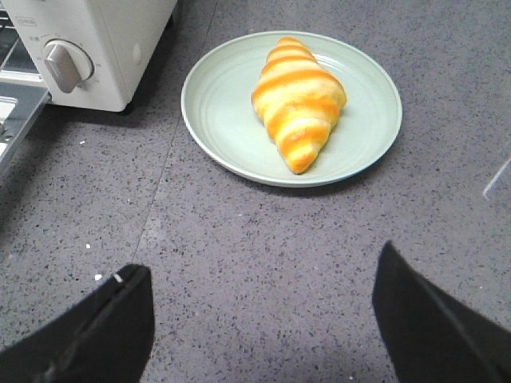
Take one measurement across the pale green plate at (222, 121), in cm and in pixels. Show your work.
Actual size ≈ 18.9 cm
Edges: (181, 109), (401, 109)
Apparent size = 401 - 181 = 220 px
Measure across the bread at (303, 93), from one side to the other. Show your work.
Actual size ≈ 7.1 cm
Edges: (266, 130), (327, 71)
Apparent size = √((327 - 266)² + (130 - 71)²) = 85 px
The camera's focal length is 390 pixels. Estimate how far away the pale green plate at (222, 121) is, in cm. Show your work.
Distance from the camera = focal length · actual size / apparent size = 390 · 18.9 / 220 = 33.5 cm
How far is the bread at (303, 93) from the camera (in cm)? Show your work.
Distance from the camera = focal length · actual size / apparent size = 390 · 7.1 / 85 = 32.6 cm
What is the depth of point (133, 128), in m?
0.361
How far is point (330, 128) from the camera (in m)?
0.331
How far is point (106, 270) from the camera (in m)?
0.279
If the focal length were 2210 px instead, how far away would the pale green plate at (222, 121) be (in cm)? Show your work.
Distance from the camera = focal length · actual size / apparent size = 2210 · 18.9 / 220 = 189.9 cm
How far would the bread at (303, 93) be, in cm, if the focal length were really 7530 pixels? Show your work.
Distance from the camera = focal length · actual size / apparent size = 7530 · 7.1 / 85 = 629.0 cm
